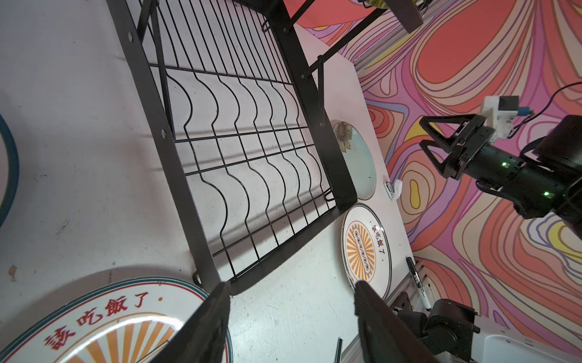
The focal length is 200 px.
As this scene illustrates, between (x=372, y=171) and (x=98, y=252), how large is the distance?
0.578 metres

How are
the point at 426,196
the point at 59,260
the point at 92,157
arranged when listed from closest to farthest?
the point at 59,260 < the point at 92,157 < the point at 426,196

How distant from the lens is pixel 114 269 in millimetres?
185

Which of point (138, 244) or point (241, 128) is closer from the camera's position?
point (138, 244)

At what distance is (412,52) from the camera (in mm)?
705

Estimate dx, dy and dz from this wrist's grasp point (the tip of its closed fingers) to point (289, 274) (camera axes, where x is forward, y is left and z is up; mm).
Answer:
(218, 5, -87)

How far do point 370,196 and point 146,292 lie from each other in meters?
0.492

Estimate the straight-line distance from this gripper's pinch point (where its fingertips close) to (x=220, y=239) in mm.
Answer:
180

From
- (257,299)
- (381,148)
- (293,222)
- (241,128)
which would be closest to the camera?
(257,299)

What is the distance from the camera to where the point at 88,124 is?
199mm

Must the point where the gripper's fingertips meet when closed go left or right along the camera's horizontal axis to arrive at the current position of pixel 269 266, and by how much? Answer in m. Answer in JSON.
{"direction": "left", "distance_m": 0.027}

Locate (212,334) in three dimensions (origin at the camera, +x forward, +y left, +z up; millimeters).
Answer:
(75, 30, -54)

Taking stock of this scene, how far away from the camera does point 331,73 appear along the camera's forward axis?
624 millimetres

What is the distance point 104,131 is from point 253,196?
0.174 meters

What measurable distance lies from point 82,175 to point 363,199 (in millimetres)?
498

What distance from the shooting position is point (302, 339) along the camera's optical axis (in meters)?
0.298

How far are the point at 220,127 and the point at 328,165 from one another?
21.5cm

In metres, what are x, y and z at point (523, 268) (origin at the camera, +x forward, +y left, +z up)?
(0.533, -0.603, -0.221)

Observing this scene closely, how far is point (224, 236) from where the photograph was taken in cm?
25.3

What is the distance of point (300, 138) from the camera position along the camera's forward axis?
15.27 inches

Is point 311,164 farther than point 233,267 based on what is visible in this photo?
Yes

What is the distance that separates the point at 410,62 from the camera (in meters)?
0.709

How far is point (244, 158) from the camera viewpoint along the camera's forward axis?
29.1 cm

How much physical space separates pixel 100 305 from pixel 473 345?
1.733 feet

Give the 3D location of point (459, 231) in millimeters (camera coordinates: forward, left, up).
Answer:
(624, -511, -152)

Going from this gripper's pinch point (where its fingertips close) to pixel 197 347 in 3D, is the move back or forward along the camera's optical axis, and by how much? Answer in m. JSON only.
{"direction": "back", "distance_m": 0.030}

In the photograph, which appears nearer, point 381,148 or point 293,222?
point 293,222
